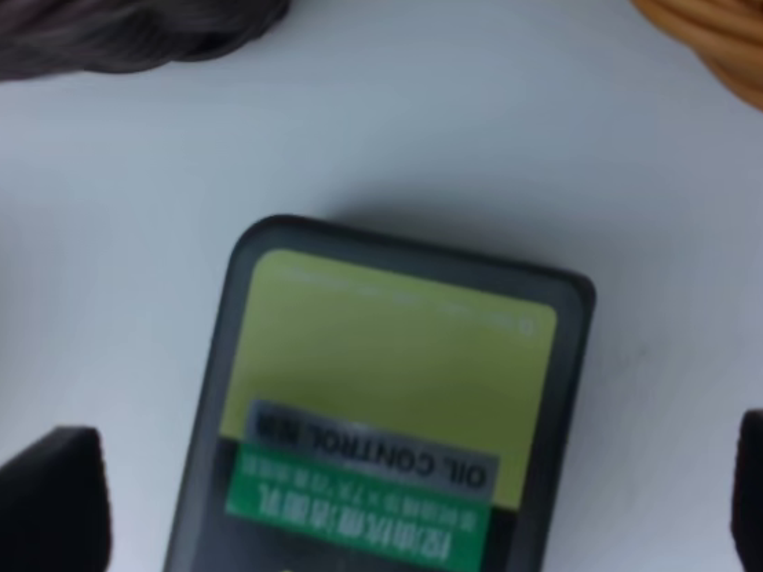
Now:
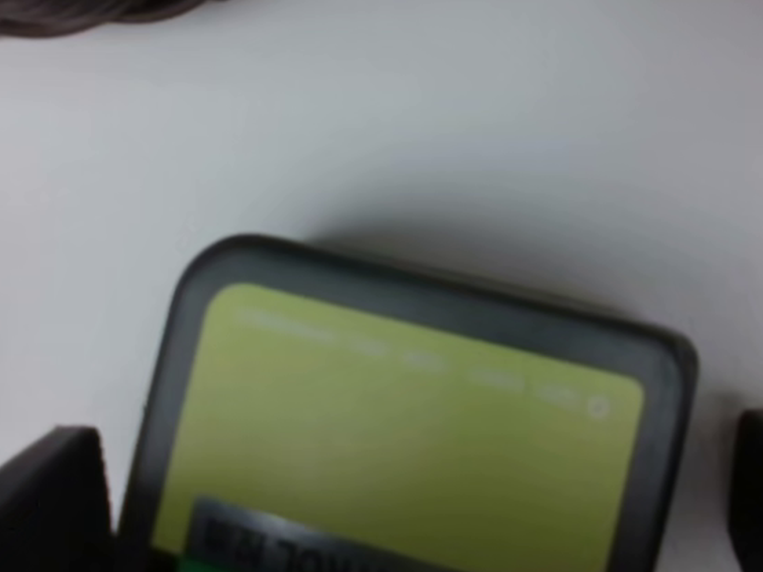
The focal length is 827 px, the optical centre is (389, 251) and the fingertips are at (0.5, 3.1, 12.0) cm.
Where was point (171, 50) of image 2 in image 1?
[220, 79]
